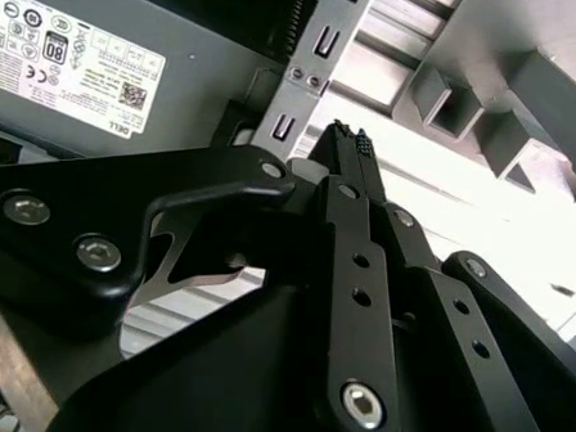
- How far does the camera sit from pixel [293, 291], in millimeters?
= 90
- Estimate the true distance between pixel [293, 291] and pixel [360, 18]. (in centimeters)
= 11.8
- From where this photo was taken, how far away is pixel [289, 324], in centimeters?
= 8.2
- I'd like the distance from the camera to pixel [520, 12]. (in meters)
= 0.320
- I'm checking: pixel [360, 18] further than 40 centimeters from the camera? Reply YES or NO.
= NO
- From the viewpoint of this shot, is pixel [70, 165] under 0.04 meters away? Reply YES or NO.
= NO
